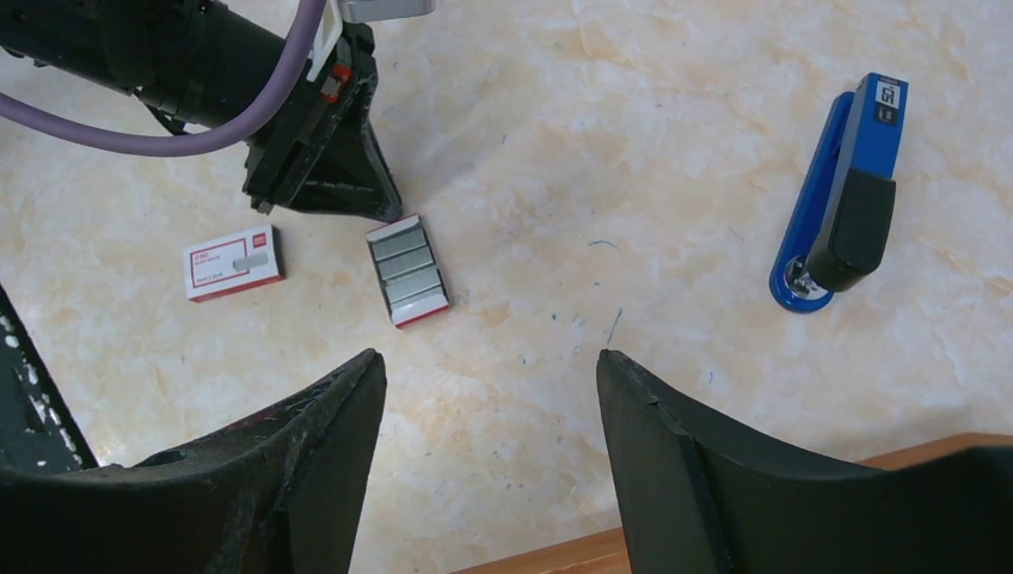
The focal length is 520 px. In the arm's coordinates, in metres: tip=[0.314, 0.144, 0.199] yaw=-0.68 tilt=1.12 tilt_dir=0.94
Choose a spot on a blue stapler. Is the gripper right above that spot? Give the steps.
Blue stapler: pixel (842, 203)
Where the gripper would land: (524, 396)
Error right in the picture ≈ 0.174 m
Error up in the picture ≈ 0.095 m
Picture right, in the arm's axes = (cos(yaw), sin(yaw)) = (cos(-0.68), sin(-0.68)) = (0.778, -0.629)
Picture up, in the arm's axes = (-sin(yaw), cos(yaw)) = (0.629, 0.778)
Move = error right × picture right + error up × picture up = 0.174 × (0.778, -0.629) + 0.095 × (0.629, 0.778) = (0.195, -0.036) m
New position = tip + move = (0.314, 0.144) + (0.195, -0.036) = (0.509, 0.108) m
Length of the move = √(0.195² + (-0.036)²) = 0.198 m
Lined up (within 0.02 m)? 0.198 ≥ 0.02, so no
